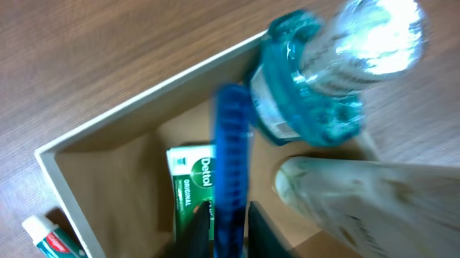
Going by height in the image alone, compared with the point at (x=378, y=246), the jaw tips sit higher.
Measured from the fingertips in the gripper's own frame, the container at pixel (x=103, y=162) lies 11.5 cm to the left, 4.7 cm down and 10.5 cm forward.
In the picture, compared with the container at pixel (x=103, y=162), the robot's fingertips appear lower.
